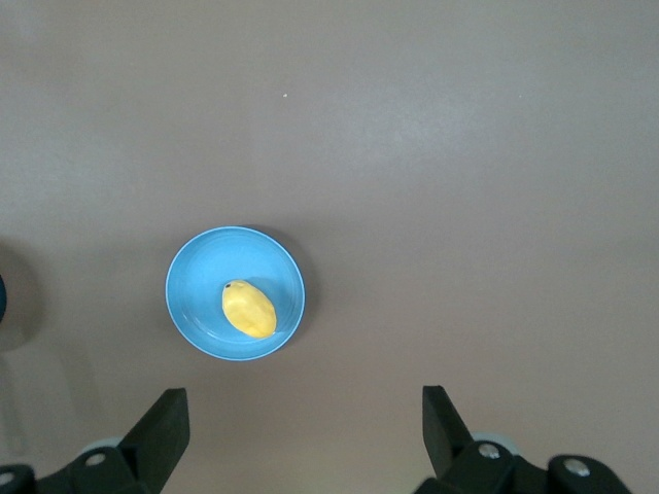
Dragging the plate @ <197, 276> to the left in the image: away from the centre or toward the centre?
away from the centre
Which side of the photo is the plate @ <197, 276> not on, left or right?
right
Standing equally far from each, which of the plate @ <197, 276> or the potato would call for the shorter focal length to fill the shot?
the plate
